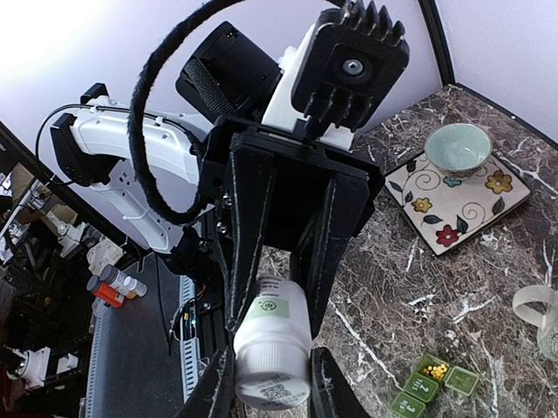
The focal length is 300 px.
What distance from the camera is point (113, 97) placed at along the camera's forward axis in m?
0.56

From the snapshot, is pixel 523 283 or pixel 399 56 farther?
pixel 523 283

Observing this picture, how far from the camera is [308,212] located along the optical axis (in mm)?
165

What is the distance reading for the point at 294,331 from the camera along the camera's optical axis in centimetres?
9.4

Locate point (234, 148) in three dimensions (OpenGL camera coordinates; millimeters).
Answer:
(-17, 28, -137)

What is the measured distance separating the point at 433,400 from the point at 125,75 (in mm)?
780

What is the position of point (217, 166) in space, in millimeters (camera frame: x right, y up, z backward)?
(-29, 23, -161)

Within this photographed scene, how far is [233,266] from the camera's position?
118mm

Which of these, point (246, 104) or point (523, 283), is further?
point (523, 283)

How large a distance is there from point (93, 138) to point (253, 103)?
219mm

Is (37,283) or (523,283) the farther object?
(37,283)

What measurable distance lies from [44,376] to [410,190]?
117.7 centimetres

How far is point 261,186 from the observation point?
0.13 meters

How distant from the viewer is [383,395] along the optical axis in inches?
12.77

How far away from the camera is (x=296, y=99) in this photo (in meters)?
0.12

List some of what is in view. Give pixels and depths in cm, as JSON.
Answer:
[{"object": "small bowl", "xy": [458, 146], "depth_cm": 45.0}]

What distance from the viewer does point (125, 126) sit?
0.947 ft

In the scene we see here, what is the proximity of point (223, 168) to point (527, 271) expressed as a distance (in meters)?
0.43
